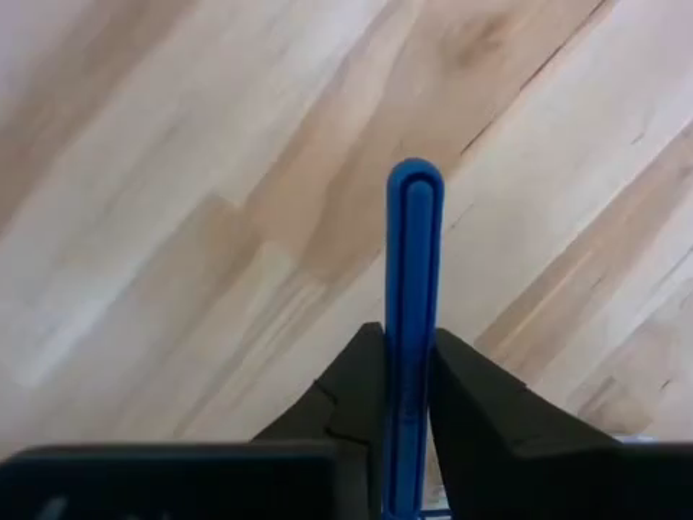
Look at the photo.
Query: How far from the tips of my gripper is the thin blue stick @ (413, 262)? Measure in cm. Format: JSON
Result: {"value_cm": 2.8}
